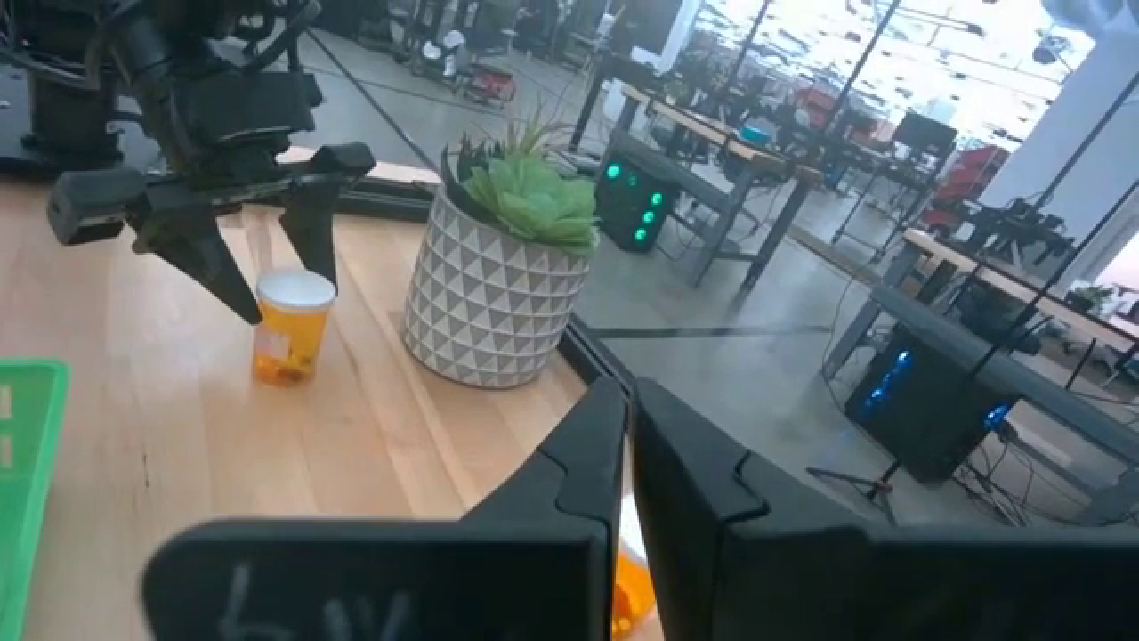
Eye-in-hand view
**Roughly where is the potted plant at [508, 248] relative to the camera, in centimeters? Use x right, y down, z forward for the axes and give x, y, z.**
[-4.1, -4.9, 39.8]

